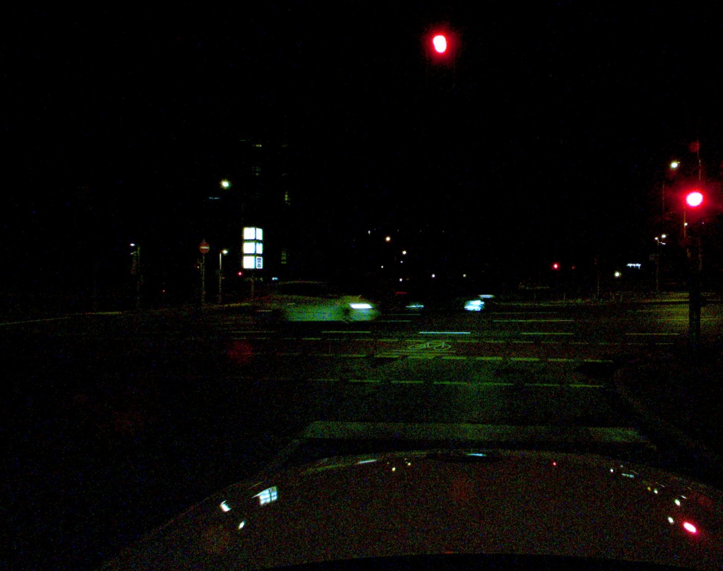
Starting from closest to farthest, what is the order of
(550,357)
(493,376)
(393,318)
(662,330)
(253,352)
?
(493,376)
(550,357)
(253,352)
(662,330)
(393,318)

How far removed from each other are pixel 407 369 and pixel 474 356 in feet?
6.00

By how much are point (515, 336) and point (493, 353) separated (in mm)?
2982

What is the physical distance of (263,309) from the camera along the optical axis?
16.8 meters

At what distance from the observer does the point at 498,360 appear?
27.6 ft

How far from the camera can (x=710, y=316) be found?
14850mm

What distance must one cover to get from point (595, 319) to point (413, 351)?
9.15 metres

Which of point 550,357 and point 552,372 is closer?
point 552,372

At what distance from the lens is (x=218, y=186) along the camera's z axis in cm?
6509

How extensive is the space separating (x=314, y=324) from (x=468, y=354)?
8.63m

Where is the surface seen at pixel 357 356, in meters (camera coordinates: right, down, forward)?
(-0.05, 1.42, 9.45)

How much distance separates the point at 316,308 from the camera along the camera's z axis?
16302mm

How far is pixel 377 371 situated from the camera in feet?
26.0

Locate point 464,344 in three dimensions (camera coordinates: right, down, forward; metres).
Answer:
(2.44, 1.40, 10.62)

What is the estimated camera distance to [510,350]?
968cm

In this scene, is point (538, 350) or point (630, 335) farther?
point (630, 335)

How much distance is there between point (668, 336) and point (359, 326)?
9438mm

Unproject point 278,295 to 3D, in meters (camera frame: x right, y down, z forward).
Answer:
(-2.75, 0.35, 16.71)

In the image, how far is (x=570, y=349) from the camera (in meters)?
9.46

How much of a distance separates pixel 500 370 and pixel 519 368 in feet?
1.13

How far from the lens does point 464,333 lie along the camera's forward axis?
42.7ft

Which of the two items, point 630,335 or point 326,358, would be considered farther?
point 630,335

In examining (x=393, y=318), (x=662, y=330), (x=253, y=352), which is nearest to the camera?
(x=253, y=352)
